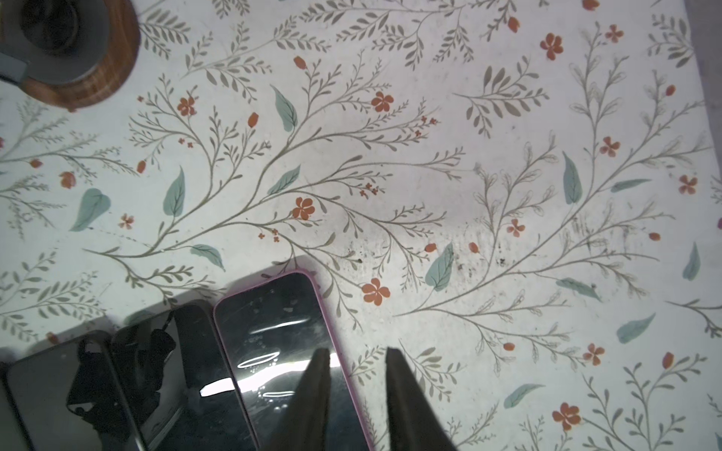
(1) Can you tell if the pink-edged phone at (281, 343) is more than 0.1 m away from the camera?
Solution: Yes
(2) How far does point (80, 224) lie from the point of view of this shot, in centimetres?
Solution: 17.8 cm
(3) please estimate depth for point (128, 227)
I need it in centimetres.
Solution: 17.9 cm
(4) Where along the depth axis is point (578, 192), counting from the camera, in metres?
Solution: 0.182 m
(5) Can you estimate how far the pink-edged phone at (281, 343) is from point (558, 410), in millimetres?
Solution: 204 mm
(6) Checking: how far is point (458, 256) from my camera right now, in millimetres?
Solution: 181 mm
